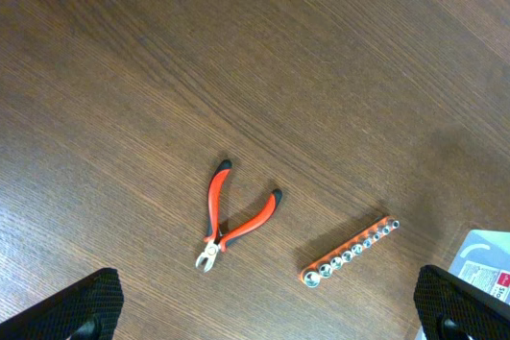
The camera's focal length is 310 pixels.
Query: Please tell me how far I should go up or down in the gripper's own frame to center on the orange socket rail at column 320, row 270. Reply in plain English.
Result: It's 6.2 inches down in the gripper's frame.
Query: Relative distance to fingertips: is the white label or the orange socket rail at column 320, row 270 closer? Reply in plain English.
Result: The nearer one: the orange socket rail.
